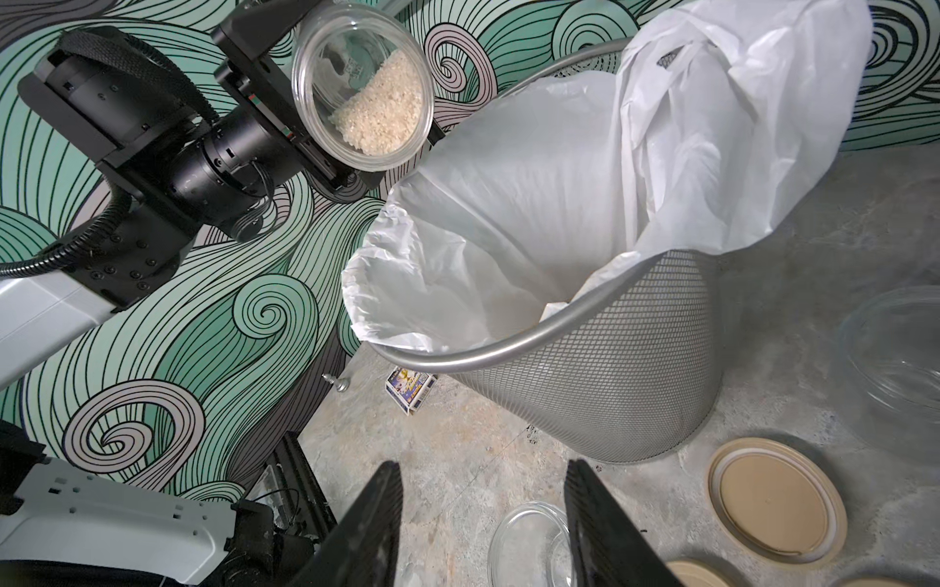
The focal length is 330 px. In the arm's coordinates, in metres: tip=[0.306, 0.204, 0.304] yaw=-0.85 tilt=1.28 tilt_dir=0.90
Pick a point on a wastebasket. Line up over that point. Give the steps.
Wastebasket: at (612, 373)
Where the gripper would land: (664, 582)
Error right in the picture ≈ 0.032 m (as if seen from straight overhead; perspective puts the point's pixel left of the landing spot)
Error up in the picture ≈ 0.069 m
Picture right, in the arm's axes = (cos(yaw), sin(yaw)) = (cos(-0.85), sin(-0.85)) = (0.660, -0.751)
Picture up, in the arm's axes = (-sin(yaw), cos(yaw)) = (0.751, 0.660)
Move = error right × picture right + error up × picture up = 0.032 × (0.660, -0.751) + 0.069 × (0.751, 0.660) = (0.073, 0.022) m
New position = tip + move = (0.306, 0.204) + (0.073, 0.022) = (0.379, 0.226) m
Distance to move = √(0.073² + 0.022²) = 0.076 m
Lined up to begin with (within 0.02 m)? 0.076 ≥ 0.02, so no
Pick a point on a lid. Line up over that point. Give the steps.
Lid: at (775, 500)
Where the gripper would land: (664, 582)
Error right in the picture ≈ 0.100 m
Error up in the picture ≈ 0.044 m
Picture right, in the arm's axes = (cos(yaw), sin(yaw)) = (cos(-0.85), sin(-0.85)) = (0.660, -0.751)
Picture up, in the arm's axes = (-sin(yaw), cos(yaw)) = (0.751, 0.660)
Move = error right × picture right + error up × picture up = 0.100 × (0.660, -0.751) + 0.044 × (0.751, 0.660) = (0.099, -0.046) m
New position = tip + move = (0.306, 0.204) + (0.099, -0.046) = (0.405, 0.158) m
Distance to move = √(0.099² + (-0.046)²) = 0.109 m
Lined up to begin with (within 0.02 m)? 0.109 ≥ 0.02, so no
